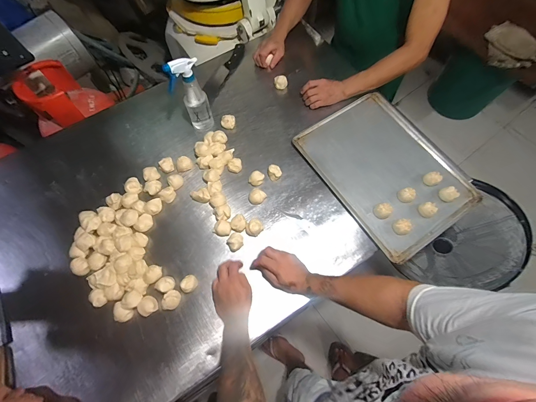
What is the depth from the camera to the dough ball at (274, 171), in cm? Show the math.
Edge pixels: (273, 164), (273, 181)
Actual size parallel to the image plane ~ 5.1 cm
Size in pixels = 181 - 164 = 17 px
Focal length ~ 260 px
Depth = focal length * actual size / size in pixels = 260 * 5.1 / 17 = 78.0 cm
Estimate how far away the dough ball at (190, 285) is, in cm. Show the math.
Edge pixels: (181, 291), (195, 277)
Actual size parallel to the image plane ~ 5.0 cm
Size in pixels = sqrt((195 - 181)**2 + (291 - 277)**2) = 20 px
Depth = focal length * actual size / size in pixels = 260 * 5.0 / 20 = 65.0 cm
